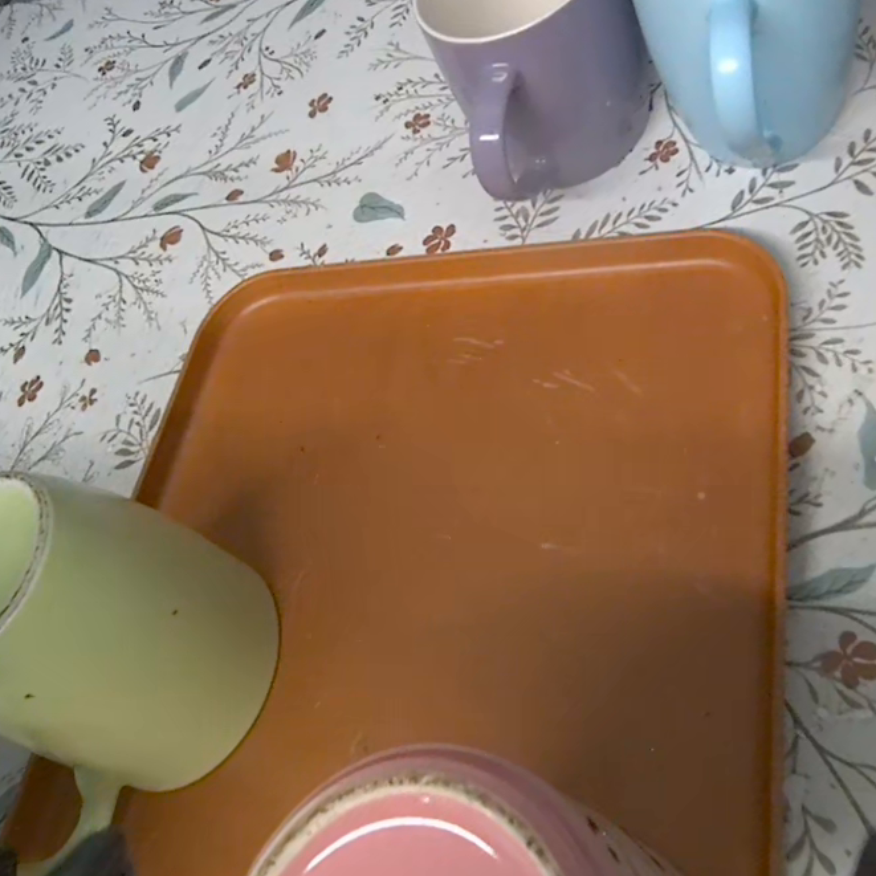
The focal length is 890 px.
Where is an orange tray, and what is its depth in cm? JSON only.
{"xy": [481, 441], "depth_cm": 34.6}
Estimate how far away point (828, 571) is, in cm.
27.8
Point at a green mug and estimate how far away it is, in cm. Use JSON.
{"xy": [84, 630], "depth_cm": 26.4}
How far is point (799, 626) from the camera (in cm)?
27.3
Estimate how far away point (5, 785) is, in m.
0.351
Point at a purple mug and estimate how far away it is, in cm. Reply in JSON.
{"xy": [553, 21], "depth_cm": 32.9}
